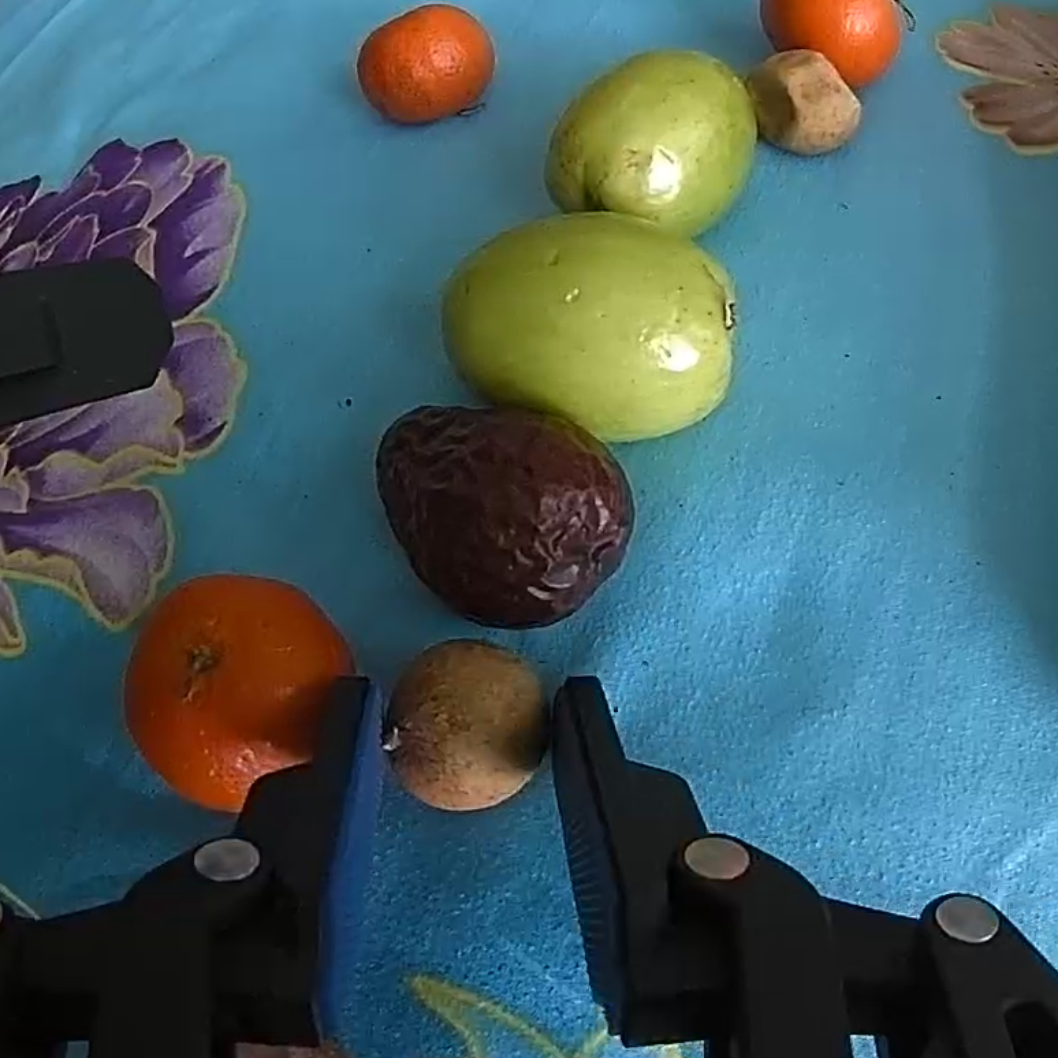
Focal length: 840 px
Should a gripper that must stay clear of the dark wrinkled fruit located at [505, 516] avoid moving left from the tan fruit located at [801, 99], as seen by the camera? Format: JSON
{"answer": "yes"}
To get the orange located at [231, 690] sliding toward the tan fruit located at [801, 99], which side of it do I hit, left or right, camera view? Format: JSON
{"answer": "left"}
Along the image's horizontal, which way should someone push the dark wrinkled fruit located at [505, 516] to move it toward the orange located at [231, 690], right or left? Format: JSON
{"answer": "left"}
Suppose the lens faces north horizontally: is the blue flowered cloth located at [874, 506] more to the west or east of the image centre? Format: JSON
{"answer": "east"}
